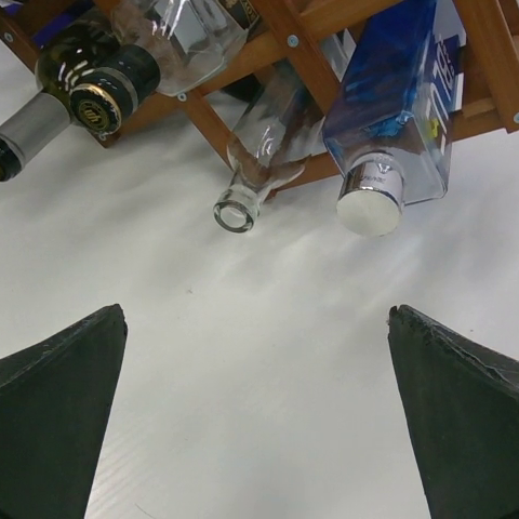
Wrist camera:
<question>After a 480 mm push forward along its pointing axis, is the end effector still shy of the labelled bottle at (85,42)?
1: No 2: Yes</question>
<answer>1</answer>
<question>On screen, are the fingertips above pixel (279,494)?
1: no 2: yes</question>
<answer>2</answer>
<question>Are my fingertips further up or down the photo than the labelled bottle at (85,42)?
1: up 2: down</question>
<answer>2</answer>
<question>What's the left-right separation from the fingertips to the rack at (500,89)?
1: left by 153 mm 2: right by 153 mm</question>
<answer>2</answer>
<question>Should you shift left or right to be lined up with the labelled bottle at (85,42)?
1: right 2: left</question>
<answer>2</answer>
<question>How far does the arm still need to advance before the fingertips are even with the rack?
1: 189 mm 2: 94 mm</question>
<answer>1</answer>
